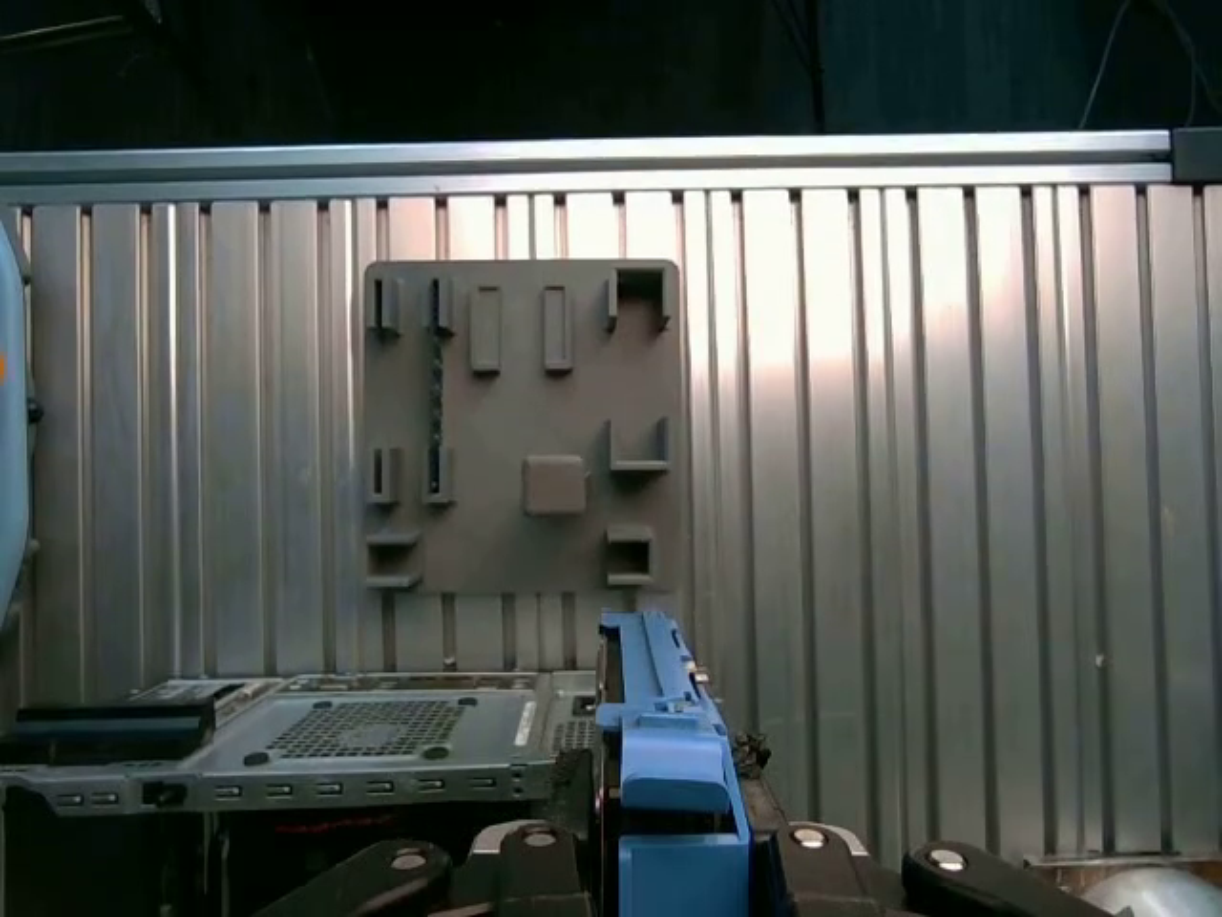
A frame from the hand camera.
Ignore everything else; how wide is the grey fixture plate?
210 mm.
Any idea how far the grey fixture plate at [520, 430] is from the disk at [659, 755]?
381 mm.
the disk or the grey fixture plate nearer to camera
The disk.
